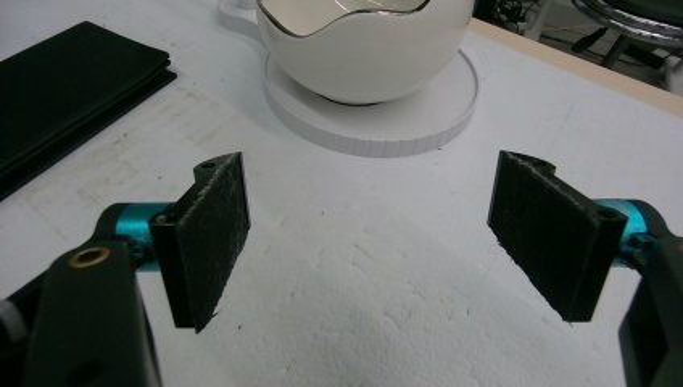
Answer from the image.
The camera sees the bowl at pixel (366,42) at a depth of 0.18 m.
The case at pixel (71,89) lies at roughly 0.23 m from the camera.
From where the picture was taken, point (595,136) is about 0.26 m away.
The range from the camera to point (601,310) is 0.17 m.
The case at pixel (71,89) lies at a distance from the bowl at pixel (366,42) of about 0.20 m.
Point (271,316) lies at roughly 0.16 m from the camera.
